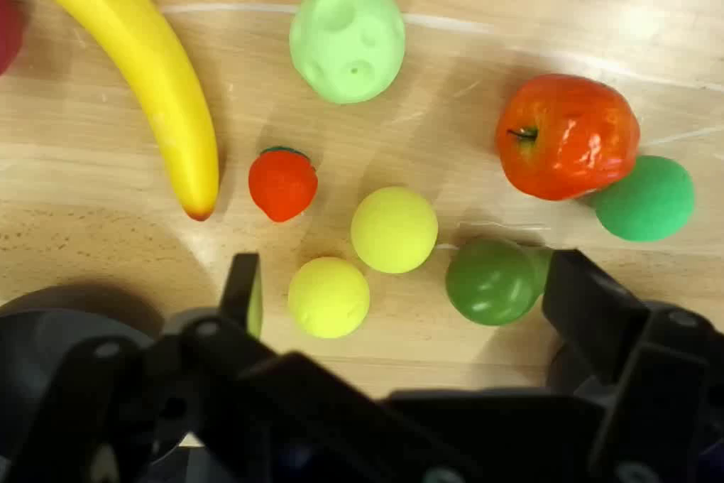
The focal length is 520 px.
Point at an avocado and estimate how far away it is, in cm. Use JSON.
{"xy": [493, 283], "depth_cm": 37.0}
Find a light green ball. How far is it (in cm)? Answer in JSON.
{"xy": [346, 51], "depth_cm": 28.1}
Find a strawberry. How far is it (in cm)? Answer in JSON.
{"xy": [282, 183], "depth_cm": 32.0}
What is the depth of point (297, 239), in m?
0.376
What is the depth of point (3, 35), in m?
0.278
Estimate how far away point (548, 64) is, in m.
0.337
